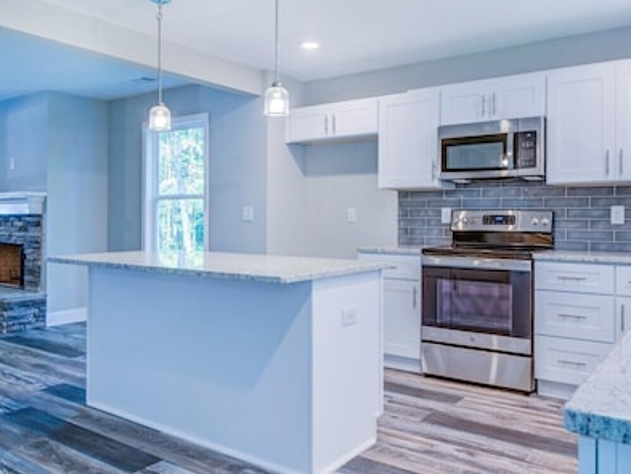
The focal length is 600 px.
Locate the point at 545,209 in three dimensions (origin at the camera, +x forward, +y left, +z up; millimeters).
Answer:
(4312, -1647, 191)

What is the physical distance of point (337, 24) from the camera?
159 inches

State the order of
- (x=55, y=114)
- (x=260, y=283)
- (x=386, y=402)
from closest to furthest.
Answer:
(x=260, y=283) < (x=386, y=402) < (x=55, y=114)

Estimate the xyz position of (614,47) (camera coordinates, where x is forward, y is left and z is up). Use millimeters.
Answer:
(4079, -1989, 1255)

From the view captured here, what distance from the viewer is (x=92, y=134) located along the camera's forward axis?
21.9ft

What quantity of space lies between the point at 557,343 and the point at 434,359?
837 mm

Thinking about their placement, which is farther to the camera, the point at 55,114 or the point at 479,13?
the point at 55,114

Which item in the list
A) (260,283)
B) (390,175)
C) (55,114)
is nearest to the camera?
(260,283)

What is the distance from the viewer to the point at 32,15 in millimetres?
3629

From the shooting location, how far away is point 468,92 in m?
4.31

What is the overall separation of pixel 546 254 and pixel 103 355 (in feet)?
9.26

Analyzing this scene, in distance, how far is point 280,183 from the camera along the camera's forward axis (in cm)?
521

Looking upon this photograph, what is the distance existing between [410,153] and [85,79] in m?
3.22

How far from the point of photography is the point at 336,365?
2.70 metres

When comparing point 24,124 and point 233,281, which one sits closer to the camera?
point 233,281

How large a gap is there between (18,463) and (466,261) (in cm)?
286

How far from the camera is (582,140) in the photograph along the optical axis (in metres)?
3.89

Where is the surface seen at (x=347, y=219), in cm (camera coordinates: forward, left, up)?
(524, -28, 15)

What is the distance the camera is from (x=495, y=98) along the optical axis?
13.8 feet

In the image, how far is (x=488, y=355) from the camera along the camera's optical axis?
13.0ft

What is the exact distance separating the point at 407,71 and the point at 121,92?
3085 mm

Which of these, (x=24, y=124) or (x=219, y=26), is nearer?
(x=219, y=26)

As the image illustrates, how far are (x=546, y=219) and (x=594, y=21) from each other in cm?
131
